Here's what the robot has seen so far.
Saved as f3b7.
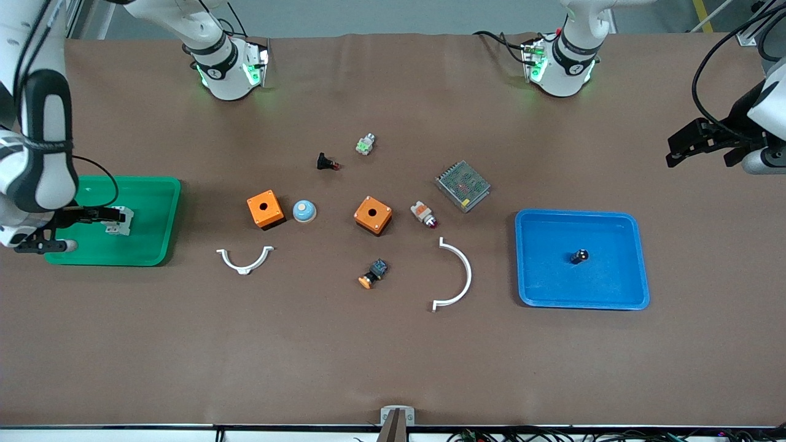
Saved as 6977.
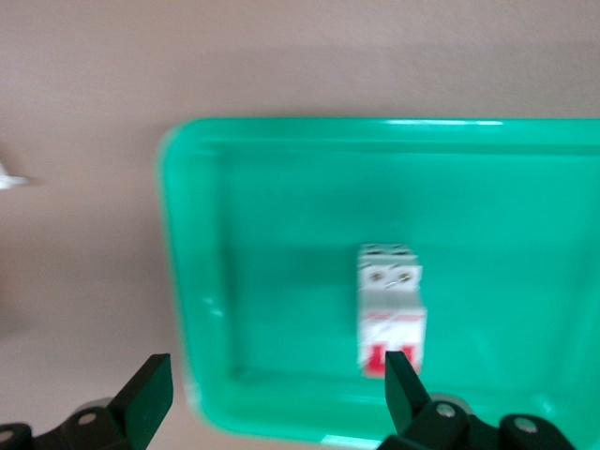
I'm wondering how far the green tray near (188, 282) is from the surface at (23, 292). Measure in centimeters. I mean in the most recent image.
18.0
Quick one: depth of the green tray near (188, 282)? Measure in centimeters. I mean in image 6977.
26.6
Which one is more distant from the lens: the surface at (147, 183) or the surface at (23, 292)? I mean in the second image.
surface at (23, 292)
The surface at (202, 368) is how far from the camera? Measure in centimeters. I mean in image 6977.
29.3
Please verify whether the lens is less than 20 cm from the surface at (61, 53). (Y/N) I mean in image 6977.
N.
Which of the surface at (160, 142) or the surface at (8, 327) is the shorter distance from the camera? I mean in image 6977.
surface at (160, 142)
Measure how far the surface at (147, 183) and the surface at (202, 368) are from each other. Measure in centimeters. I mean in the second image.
15.4
